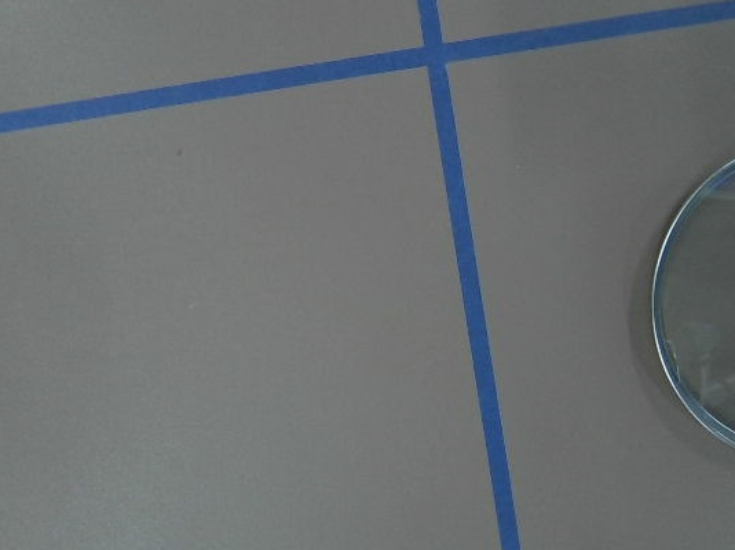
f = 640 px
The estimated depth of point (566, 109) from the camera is 0.33 m.
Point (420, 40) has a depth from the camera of 0.33 m.
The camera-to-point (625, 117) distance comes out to 0.33 m.
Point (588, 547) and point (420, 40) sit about 0.29 m from each other.
